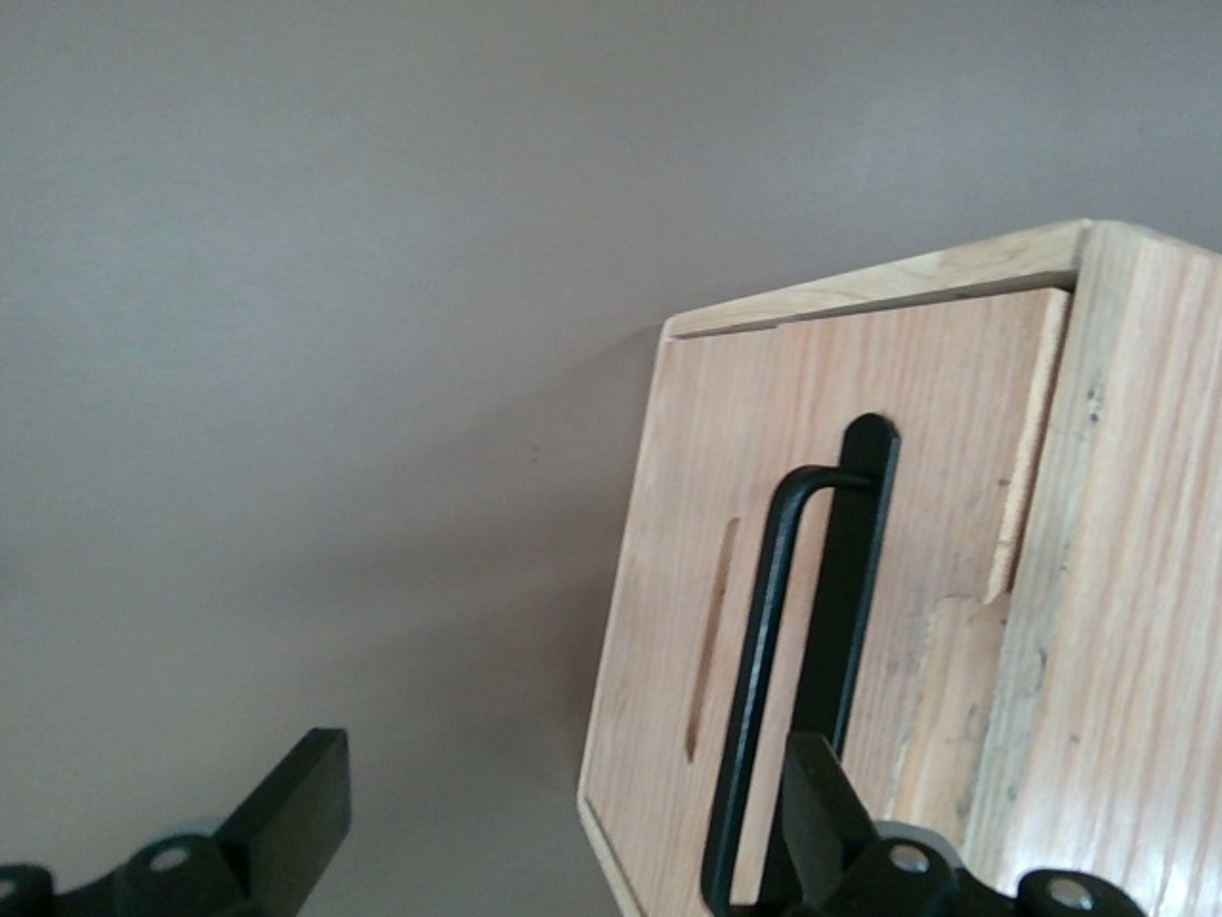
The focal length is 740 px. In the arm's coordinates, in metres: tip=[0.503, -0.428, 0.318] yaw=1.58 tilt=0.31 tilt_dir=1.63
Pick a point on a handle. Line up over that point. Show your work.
Handle: pixel (863, 476)
Going straight down, the gripper lands at: (439, 483)
Error right in the picture ≈ 0.106 m
Error up in the picture ≈ 0.038 m
Picture right, in the arm's axes = (cos(yaw), sin(yaw)) = (cos(1.58), sin(1.58)) = (-0.009, 1.000)
Picture up, in the arm's axes = (-sin(yaw), cos(yaw)) = (-1.000, -0.009)
Move = error right × picture right + error up × picture up = 0.106 × (-0.009, 1.000) + 0.038 × (-1.000, -0.009) = (-0.039, 0.106) m
New position = tip + move = (0.503, -0.428) + (-0.039, 0.106) = (0.464, -0.322) m
Length of the move = √((-0.039)² + 0.106²) = 0.113 m
Already lined up (within 0.02 m)? 0.113 ≥ 0.02, so no
